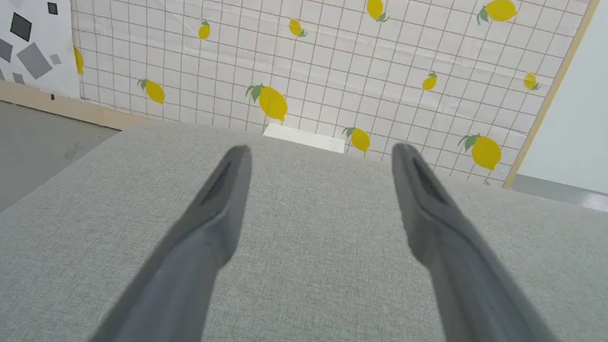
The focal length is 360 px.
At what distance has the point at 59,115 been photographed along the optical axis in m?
1.07

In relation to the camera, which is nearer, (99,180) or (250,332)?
(250,332)

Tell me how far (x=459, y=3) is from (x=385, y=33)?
0.17 metres

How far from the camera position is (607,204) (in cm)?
110.7

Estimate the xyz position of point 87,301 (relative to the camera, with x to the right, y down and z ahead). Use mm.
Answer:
(-140, 84, 239)

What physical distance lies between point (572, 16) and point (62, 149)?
1.30 meters

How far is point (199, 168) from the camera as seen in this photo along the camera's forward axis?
37.9cm

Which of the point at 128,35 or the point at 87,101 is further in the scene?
the point at 87,101

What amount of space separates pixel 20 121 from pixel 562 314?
1290 mm

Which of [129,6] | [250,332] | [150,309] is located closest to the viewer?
[150,309]

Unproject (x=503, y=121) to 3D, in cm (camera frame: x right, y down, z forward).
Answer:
(50.0, -12.5, 88.7)

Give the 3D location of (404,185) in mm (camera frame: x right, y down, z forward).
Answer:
(26, 4, 94)

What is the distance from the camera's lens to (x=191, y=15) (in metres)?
0.85

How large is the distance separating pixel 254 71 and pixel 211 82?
0.12m

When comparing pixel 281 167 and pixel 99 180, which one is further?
pixel 281 167

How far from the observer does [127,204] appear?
323 mm

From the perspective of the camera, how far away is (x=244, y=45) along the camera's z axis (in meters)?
0.88

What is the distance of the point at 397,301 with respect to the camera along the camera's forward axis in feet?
0.89

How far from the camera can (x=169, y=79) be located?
957 mm

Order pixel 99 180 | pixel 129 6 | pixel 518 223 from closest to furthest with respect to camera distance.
pixel 99 180, pixel 518 223, pixel 129 6

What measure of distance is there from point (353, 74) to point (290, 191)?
59.6cm

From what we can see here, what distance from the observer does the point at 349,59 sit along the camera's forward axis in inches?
33.96

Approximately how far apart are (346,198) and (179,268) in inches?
12.07
